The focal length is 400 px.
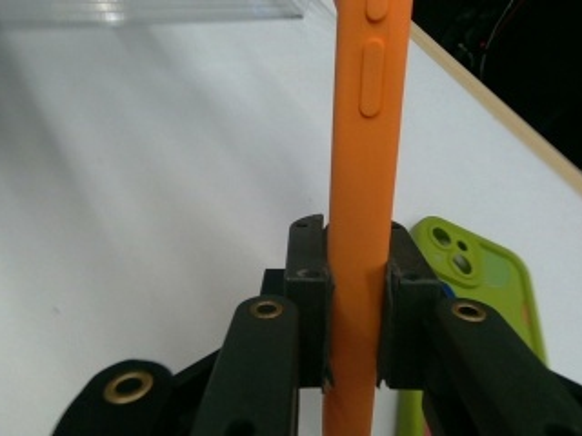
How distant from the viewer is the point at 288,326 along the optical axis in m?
0.06

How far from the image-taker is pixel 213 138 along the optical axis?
0.727 ft

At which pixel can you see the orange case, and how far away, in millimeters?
[366,137], 71 millimeters

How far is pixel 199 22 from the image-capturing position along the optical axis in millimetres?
288

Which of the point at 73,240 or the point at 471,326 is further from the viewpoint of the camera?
the point at 73,240

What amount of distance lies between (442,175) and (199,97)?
17.0 cm

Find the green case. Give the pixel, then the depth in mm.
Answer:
(477, 273), 210 mm

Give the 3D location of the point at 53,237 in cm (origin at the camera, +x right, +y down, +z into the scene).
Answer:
(-9.4, 0.8, 16.0)

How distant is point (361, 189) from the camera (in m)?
0.07

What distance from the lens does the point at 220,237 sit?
18.5cm

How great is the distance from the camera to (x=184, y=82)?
0.795 ft

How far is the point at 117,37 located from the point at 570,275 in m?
0.33

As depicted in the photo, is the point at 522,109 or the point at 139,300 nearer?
the point at 139,300

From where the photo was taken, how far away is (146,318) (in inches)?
5.99

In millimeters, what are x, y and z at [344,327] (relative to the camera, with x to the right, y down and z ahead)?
(11, 23, 83)

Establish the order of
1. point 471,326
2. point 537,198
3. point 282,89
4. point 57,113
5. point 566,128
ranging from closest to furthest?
point 471,326
point 57,113
point 282,89
point 537,198
point 566,128

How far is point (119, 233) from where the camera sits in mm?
169

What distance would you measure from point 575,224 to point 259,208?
0.25 metres

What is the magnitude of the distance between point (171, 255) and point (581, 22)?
62.22 inches
